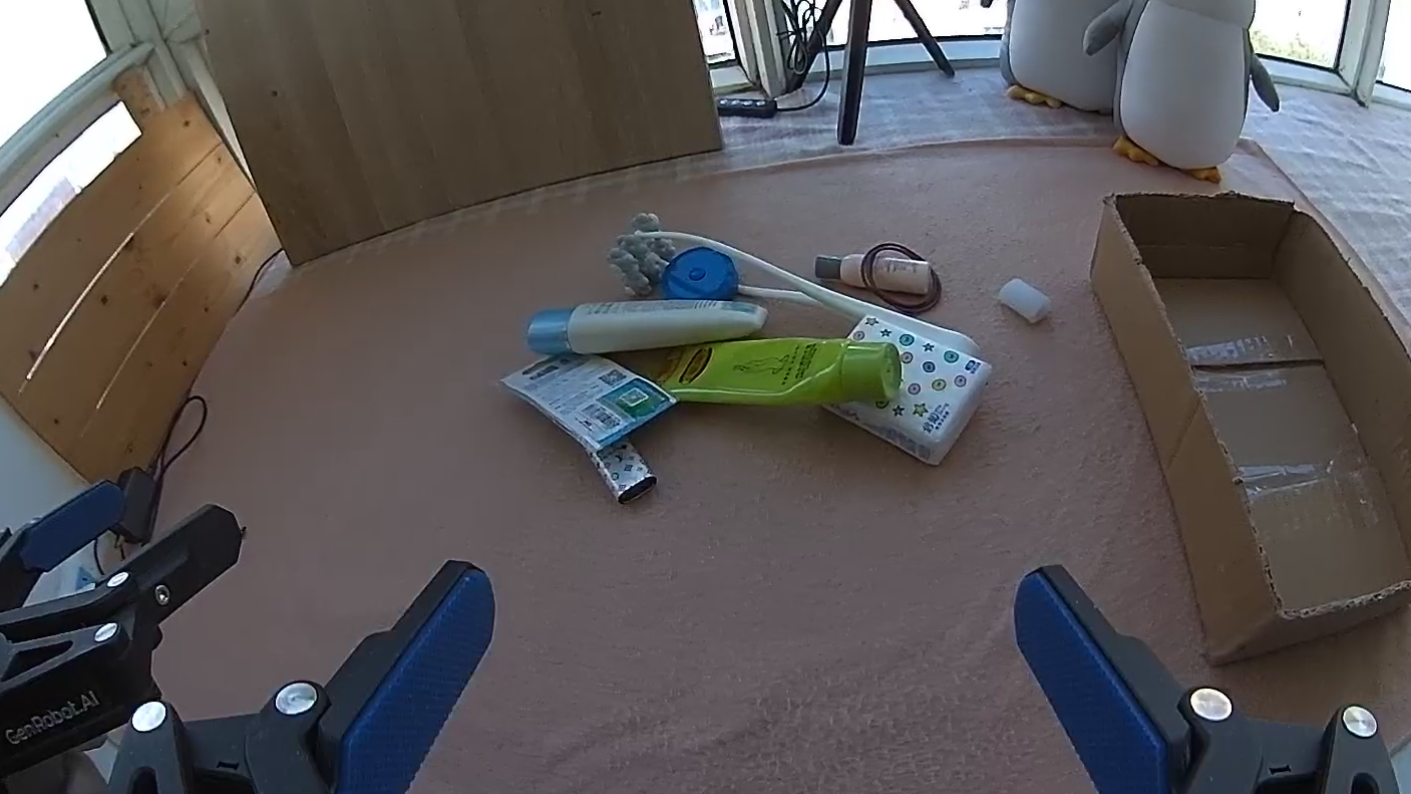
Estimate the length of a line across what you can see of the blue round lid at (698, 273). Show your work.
Physical size ≈ 4.9 cm
Edges: (664, 273), (736, 273)
Size in pixels = 736 − 664 = 72 px
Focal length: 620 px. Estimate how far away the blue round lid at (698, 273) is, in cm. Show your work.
Distance from the camera = focal length × physical size ÷ size in pixels = 620 × 4.9 ÷ 72 = 42.2 cm
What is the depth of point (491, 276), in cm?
47.8
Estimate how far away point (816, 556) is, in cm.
27.7
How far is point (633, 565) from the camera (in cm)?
28.9
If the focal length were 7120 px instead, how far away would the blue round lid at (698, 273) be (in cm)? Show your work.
Distance from the camera = focal length × physical size ÷ size in pixels = 7120 × 4.9 ÷ 72 = 484.6 cm
